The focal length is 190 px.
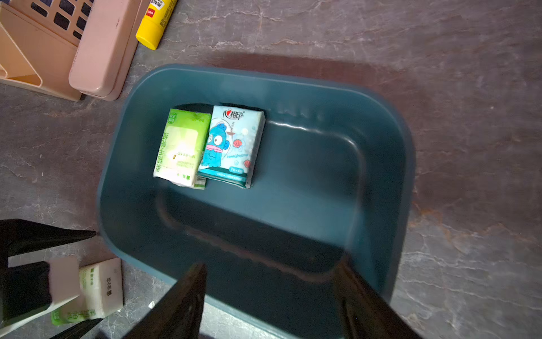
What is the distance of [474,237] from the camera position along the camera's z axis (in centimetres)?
15.7

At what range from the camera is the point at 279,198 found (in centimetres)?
19.6

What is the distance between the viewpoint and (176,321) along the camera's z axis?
0.069 m

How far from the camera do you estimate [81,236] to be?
0.227m

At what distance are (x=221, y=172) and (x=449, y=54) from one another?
0.239 metres

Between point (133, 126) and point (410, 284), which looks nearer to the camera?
point (410, 284)

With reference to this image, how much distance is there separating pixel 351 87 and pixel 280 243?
143mm

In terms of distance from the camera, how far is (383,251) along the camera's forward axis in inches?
4.81

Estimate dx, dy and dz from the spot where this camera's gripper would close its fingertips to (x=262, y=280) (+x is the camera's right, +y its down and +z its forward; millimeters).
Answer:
(-5, 44, 74)

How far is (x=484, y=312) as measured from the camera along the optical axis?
0.489ft

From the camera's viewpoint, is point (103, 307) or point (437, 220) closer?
point (437, 220)

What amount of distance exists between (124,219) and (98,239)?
11.0 centimetres

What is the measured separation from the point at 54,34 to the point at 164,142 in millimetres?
222

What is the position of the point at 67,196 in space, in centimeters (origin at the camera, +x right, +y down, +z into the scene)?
(-28.9, 4.1, 27.5)

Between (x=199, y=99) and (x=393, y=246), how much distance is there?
0.214m

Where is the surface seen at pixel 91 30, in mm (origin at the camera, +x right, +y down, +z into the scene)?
(-245, -175, 264)

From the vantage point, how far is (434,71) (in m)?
0.180

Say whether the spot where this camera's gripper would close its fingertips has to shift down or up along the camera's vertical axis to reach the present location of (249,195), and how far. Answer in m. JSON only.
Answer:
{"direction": "up", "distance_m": 0.021}

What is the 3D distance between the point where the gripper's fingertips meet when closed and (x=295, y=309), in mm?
71

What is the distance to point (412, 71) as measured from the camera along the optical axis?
18.5 centimetres

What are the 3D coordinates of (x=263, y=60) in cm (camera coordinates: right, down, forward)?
(-0.5, -11.7, 22.6)

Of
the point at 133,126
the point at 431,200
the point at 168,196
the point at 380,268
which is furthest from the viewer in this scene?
the point at 168,196

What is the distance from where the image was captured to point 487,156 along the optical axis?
16.1 cm

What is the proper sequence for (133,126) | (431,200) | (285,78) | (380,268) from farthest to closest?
(133,126), (431,200), (285,78), (380,268)

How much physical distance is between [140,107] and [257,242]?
172 mm

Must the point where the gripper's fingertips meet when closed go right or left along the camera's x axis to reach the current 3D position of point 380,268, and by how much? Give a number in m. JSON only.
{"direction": "right", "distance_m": 0.071}

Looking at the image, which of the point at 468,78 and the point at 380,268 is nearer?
the point at 380,268
